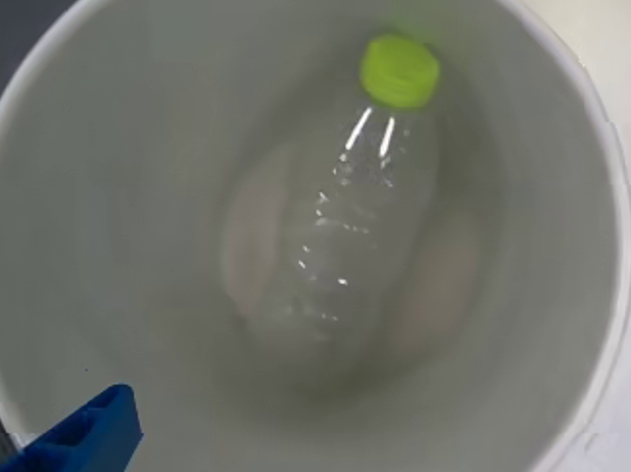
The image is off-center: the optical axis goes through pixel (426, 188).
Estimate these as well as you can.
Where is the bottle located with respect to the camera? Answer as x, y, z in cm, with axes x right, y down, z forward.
(-3.9, 0.4, 45.8)
